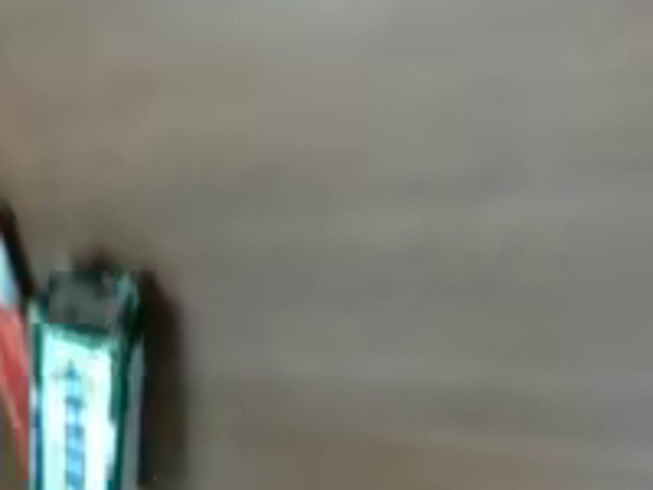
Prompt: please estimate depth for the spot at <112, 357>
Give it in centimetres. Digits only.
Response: 31.6

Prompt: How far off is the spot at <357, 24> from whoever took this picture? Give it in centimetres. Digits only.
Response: 23.5

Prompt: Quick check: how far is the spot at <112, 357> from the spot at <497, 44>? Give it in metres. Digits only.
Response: 0.156

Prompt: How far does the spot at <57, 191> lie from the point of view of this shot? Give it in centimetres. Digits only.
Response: 32.4

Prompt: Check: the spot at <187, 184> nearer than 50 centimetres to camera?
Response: yes

